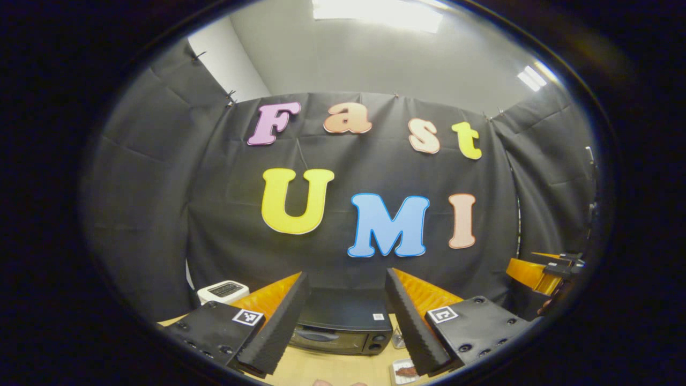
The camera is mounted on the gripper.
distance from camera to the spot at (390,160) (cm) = 78.7
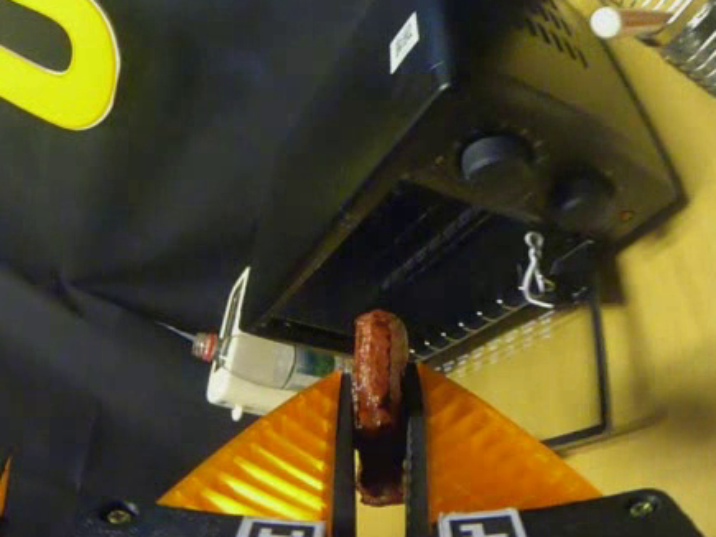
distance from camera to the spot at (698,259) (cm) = 27.4
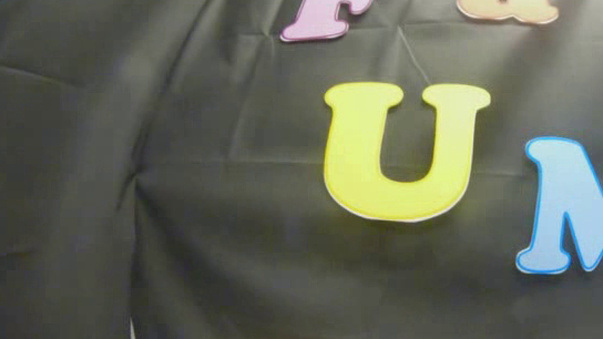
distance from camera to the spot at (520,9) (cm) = 69.3
